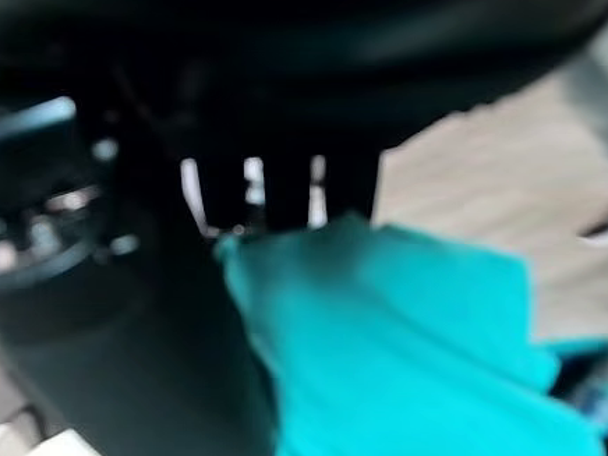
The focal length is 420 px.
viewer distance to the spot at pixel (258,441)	9.1 cm
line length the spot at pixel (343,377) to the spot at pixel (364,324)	1.4 cm
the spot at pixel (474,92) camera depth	6.6 cm
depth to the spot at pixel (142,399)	6.9 cm
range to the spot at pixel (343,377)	10.2 cm
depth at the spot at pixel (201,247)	7.1 cm
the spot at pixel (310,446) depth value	10.3 cm
